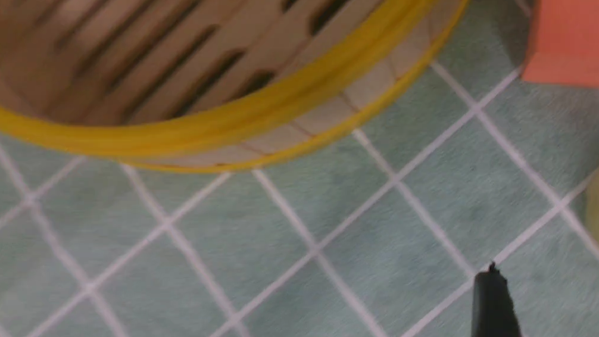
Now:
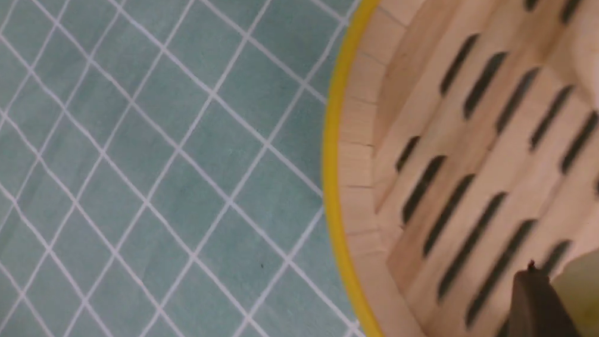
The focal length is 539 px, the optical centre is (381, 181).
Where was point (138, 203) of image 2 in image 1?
out of view
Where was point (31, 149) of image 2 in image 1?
out of view
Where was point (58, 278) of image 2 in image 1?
out of view
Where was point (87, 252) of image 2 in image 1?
out of view
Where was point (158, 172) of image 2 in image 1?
out of view
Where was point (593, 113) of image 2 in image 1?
out of view
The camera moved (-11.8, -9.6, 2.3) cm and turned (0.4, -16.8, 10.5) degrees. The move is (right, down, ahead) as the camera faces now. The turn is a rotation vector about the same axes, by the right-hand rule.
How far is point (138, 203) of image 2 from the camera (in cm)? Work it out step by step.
In image 1: out of view, so can't triangulate
Depth by eye ≈ 34.8 cm
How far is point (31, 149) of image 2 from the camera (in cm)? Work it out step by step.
In image 1: out of view, so can't triangulate
Depth by eye ≈ 39.8 cm
